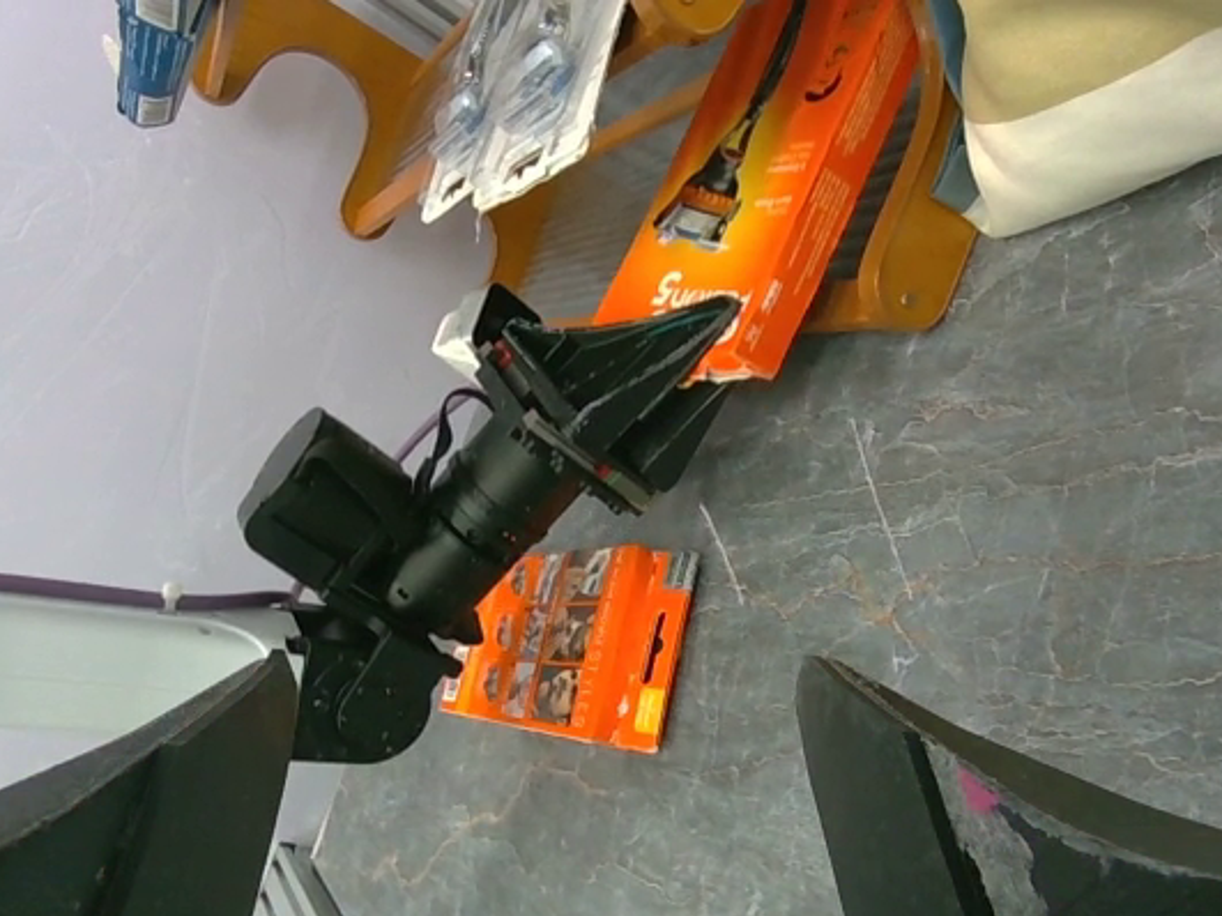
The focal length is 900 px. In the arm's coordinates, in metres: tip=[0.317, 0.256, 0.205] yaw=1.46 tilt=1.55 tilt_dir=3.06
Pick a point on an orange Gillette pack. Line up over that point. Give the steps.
Orange Gillette pack: at (769, 173)
Going straight down, the gripper lands at: (1123, 893)
Error right in the image ≈ 0.004 m
Error up in the image ≈ 0.277 m
Image right, in the arm's axes = (cos(yaw), sin(yaw)) = (cos(1.46), sin(1.46)) = (0.111, 0.994)
Image up, in the arm's axes = (-sin(yaw), cos(yaw)) = (-0.994, 0.111)
Move = error right * image right + error up * image up = 0.004 * (0.111, 0.994) + 0.277 * (-0.994, 0.111) = (-0.275, 0.035) m
Goal = tip + move = (0.317, 0.256) + (-0.275, 0.035) = (0.042, 0.291) m
Length of the move = sqrt((-0.275)^2 + 0.035^2) = 0.277 m
Lined up before the move (within 0.02 m)? 0.277 >= 0.02, so no
